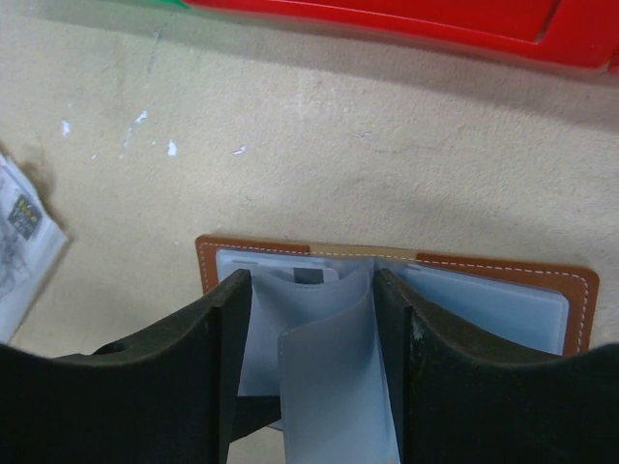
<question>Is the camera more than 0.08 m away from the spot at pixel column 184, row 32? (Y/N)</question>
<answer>Y</answer>
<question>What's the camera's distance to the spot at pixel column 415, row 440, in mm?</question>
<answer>94 mm</answer>
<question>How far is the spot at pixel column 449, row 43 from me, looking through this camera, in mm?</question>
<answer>122 mm</answer>
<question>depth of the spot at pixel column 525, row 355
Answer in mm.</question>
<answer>67 mm</answer>
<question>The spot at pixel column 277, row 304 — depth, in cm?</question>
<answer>15.7 cm</answer>
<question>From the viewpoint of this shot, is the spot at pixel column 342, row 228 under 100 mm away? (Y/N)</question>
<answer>N</answer>
